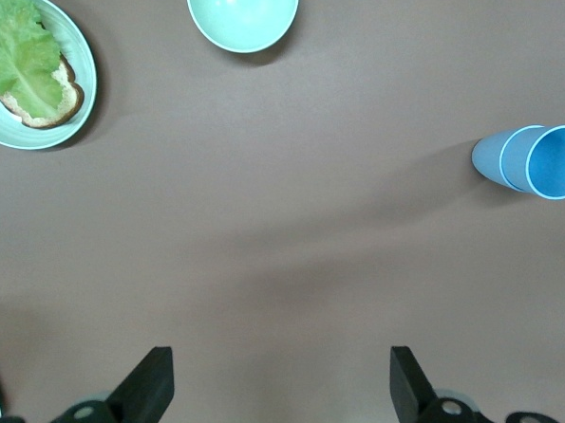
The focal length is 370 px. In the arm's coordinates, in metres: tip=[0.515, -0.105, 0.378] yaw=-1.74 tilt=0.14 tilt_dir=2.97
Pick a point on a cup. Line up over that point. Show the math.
Cup: at (548, 163)
Going straight down, the gripper lands at: (298, 197)
Error right in the picture: about 0.309 m
Error up in the picture: about 0.050 m
Picture right, in the arm's axes = (cos(yaw), sin(yaw)) = (cos(-1.74), sin(-1.74)) = (-0.168, -0.986)
Picture up, in the arm's axes = (-sin(yaw), cos(yaw)) = (0.986, -0.168)
Move = error right * picture right + error up * picture up = 0.309 * (-0.168, -0.986) + 0.050 * (0.986, -0.168) = (-0.003, -0.313) m
New position = tip + move = (0.515, -0.105) + (-0.003, -0.313) = (0.512, -0.418) m
Length of the move = sqrt((-0.003)^2 + (-0.313)^2) = 0.313 m
Lined up before moving (within 0.02 m)? 0.313 >= 0.02, so no
